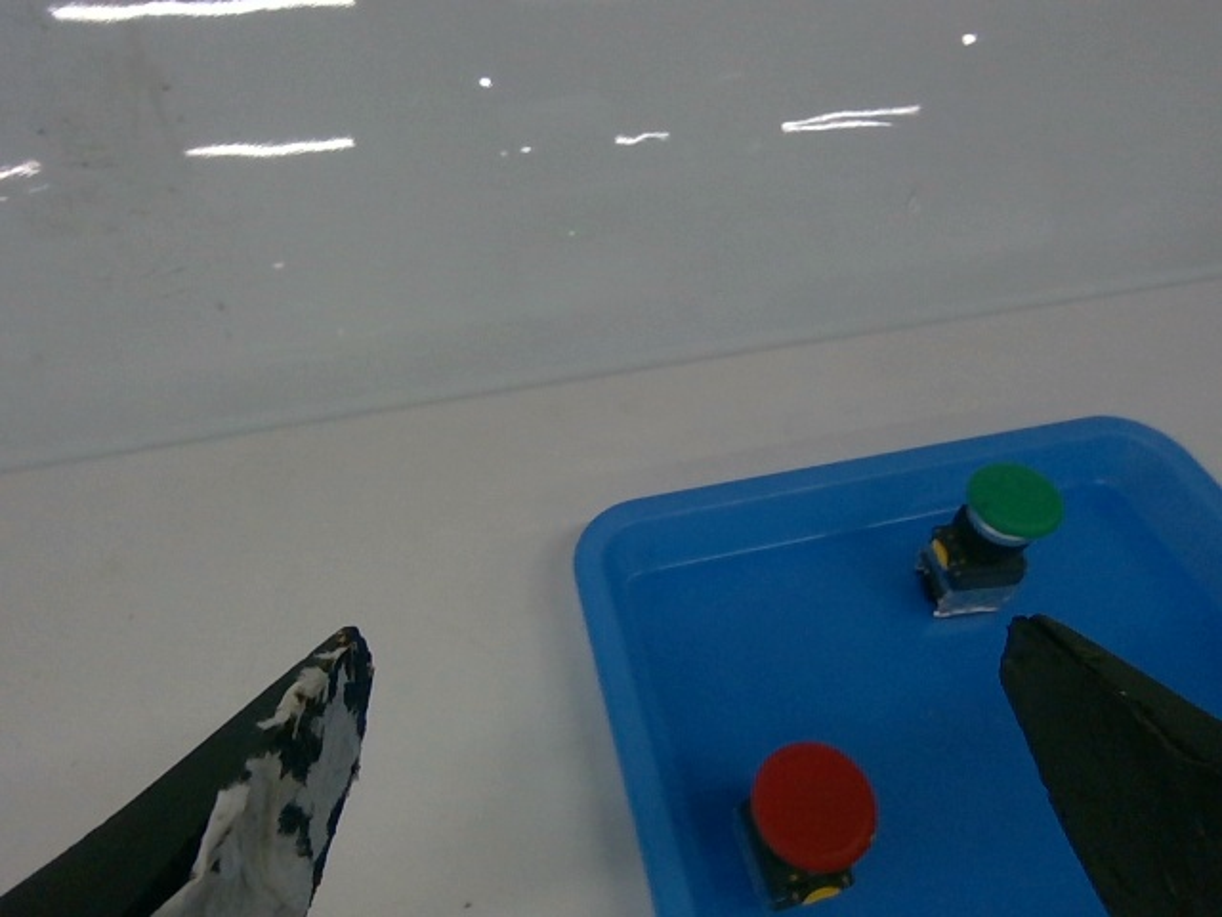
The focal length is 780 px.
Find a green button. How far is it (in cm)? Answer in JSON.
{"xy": [1016, 501], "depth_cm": 31.7}
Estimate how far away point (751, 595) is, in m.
0.37
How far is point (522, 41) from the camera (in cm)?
39.4
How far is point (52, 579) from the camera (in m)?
0.38
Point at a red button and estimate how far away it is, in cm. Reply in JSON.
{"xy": [812, 797], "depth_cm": 23.7}
